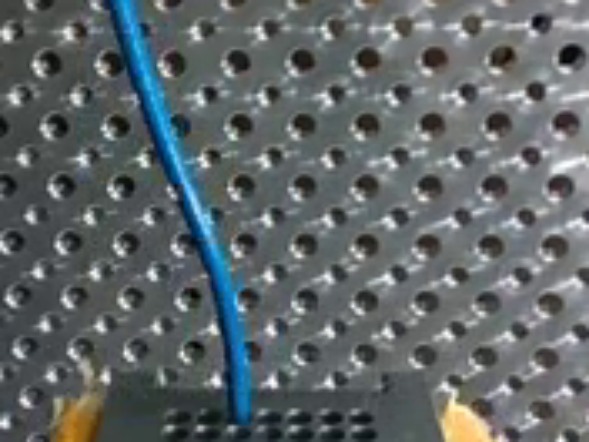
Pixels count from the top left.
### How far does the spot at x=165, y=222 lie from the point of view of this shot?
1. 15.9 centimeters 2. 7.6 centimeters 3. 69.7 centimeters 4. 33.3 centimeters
4. 33.3 centimeters

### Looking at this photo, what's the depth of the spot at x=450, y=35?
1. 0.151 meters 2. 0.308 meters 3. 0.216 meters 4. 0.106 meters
2. 0.308 meters

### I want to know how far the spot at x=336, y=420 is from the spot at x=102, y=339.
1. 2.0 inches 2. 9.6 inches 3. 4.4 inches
2. 9.6 inches

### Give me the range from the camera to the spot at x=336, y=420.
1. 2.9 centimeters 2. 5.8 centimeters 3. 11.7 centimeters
3. 11.7 centimeters

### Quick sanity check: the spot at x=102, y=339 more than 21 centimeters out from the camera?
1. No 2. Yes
2. Yes

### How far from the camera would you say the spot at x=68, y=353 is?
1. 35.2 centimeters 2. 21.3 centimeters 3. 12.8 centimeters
1. 35.2 centimeters

